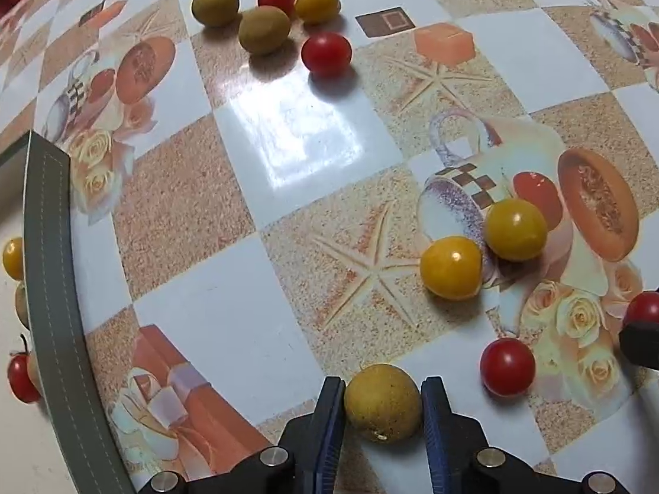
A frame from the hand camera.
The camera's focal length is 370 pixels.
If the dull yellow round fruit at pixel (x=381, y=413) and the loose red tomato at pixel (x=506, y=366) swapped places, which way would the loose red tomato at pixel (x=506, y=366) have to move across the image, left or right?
left
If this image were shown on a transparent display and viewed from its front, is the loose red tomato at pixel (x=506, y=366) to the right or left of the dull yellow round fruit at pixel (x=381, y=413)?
right
